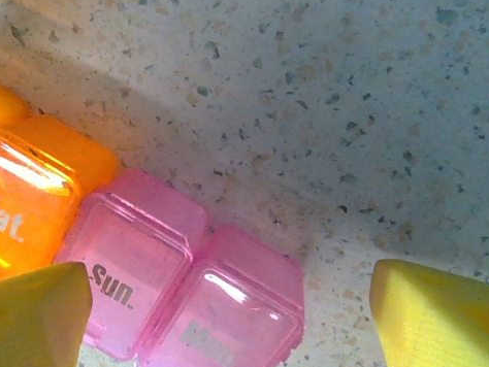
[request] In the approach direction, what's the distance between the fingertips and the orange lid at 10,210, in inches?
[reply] 0.3 in
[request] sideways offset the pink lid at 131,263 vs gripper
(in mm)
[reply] 22 mm left
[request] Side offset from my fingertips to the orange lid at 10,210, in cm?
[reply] 5.2 cm left
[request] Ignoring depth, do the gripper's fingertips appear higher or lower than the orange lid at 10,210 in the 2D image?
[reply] lower
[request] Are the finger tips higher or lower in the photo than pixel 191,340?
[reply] higher
